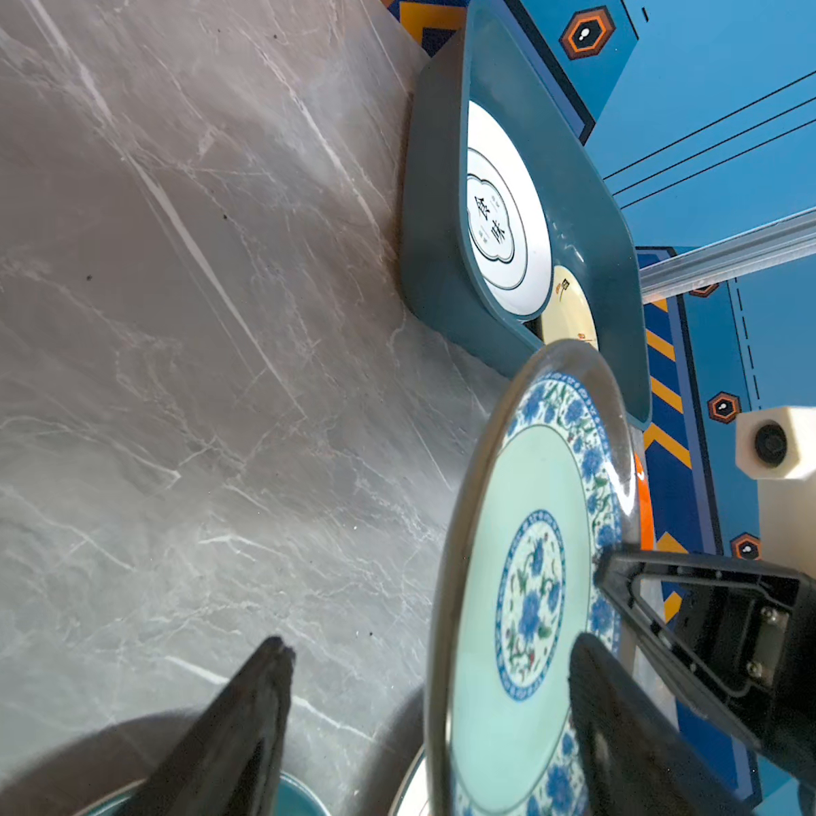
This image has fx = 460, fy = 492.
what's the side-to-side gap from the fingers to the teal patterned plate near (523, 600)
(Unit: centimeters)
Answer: Right by 3 centimeters.
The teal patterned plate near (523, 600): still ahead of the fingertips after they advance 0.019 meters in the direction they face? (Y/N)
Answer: Y.
